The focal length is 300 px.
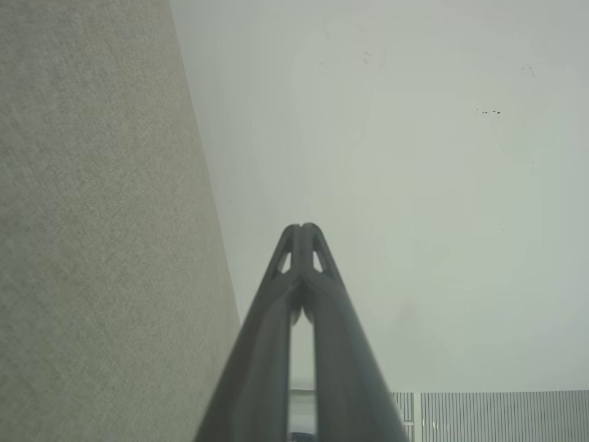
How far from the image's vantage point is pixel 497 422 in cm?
100.6

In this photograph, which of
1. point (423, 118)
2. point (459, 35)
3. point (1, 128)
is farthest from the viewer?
point (423, 118)

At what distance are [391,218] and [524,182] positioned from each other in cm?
28.2

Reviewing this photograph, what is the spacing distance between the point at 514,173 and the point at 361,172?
313 millimetres

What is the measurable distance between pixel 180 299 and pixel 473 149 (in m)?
0.582

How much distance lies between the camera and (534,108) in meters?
0.508

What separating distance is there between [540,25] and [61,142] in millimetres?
670

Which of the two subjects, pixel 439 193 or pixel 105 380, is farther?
pixel 439 193

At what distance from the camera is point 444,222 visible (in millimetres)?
662

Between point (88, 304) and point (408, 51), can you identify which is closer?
point (88, 304)

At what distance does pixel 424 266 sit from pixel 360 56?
0.507 meters

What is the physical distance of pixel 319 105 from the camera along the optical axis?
559mm

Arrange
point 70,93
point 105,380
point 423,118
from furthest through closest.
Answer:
point 423,118 > point 105,380 > point 70,93

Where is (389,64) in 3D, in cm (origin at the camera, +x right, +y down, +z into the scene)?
(16.7, -27.6, 50.6)

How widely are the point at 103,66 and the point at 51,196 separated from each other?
0.090 m

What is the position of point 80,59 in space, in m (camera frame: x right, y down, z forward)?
(-0.121, -0.091, 0.169)

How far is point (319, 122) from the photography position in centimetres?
57.7

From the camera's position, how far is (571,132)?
517 millimetres

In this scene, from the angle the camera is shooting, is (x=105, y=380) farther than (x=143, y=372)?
No

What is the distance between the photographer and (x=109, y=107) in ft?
0.638

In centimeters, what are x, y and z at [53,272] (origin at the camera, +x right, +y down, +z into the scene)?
(-12.6, 2.7, 16.0)

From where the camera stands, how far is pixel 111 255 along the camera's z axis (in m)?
0.206

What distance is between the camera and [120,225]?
213 mm
